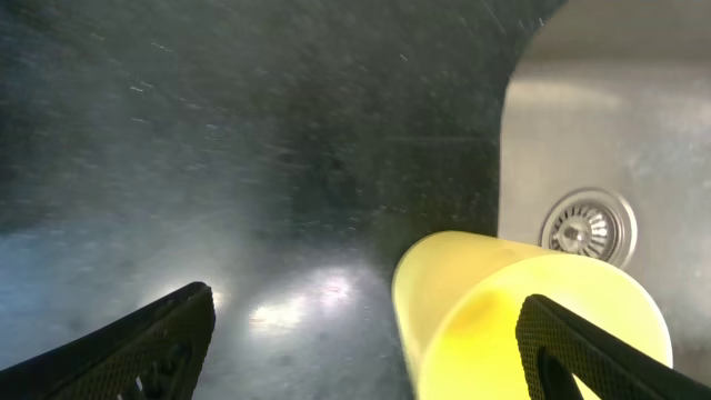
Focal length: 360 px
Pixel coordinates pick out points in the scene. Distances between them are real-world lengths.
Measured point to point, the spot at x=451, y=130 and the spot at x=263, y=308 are 13 cm apart.
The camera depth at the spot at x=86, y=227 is 16 cm.
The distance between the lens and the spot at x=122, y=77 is 16 cm.
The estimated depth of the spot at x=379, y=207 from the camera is 18 cm.
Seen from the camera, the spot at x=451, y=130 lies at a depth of 18 cm.
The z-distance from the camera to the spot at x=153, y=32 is 16 cm.
